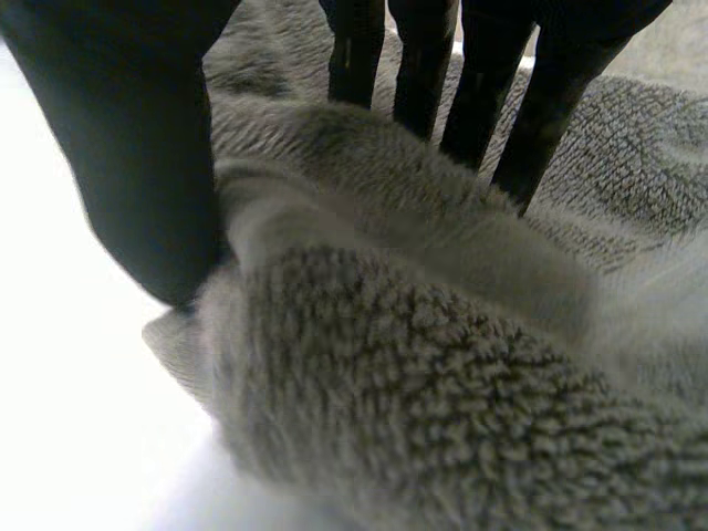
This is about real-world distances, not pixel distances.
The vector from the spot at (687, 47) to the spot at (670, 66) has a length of 23 millimeters.
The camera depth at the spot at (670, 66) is 510 millimeters.
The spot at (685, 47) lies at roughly 496 millimeters from the camera.
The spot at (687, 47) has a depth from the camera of 496 millimeters.
